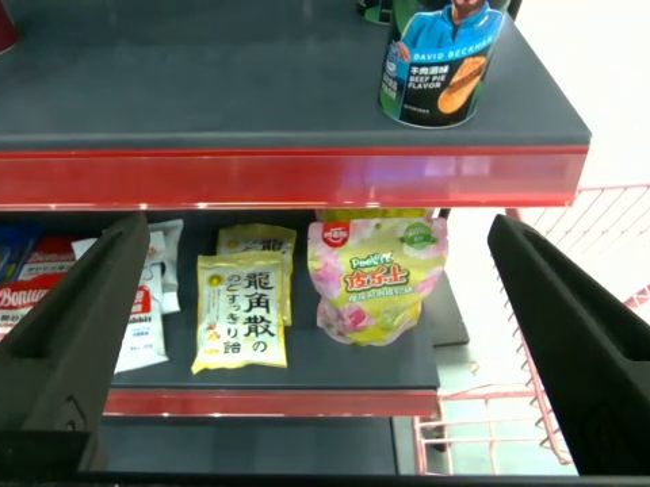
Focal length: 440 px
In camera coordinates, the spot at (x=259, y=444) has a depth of 87 centimeters.
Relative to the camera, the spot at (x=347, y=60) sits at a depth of 35 centimeters.
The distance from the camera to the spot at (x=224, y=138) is 29 centimeters.
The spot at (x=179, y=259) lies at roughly 77 centimeters from the camera.
